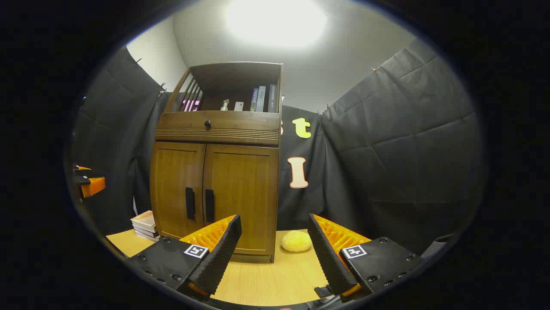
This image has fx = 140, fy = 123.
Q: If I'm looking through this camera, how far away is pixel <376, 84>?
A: 638 mm.
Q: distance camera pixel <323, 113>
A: 1478 mm.
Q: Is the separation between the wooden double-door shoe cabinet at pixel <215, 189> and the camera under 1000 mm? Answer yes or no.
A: Yes.
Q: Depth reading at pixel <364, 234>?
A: 653 mm.
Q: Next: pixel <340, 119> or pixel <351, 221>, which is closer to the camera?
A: Pixel <351, 221>.
